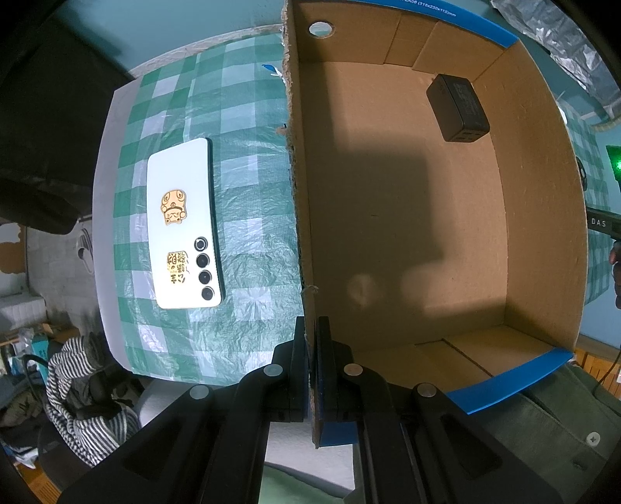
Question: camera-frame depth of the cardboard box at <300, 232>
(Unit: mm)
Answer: Depth: 95 millimetres.

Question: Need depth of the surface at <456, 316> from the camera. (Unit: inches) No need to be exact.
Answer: 8 inches, roughly.

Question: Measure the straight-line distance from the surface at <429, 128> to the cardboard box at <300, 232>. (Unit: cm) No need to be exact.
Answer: My estimate is 20 centimetres.

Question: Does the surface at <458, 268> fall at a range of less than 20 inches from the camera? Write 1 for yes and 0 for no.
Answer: 1

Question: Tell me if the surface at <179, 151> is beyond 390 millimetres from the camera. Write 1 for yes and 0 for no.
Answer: 0

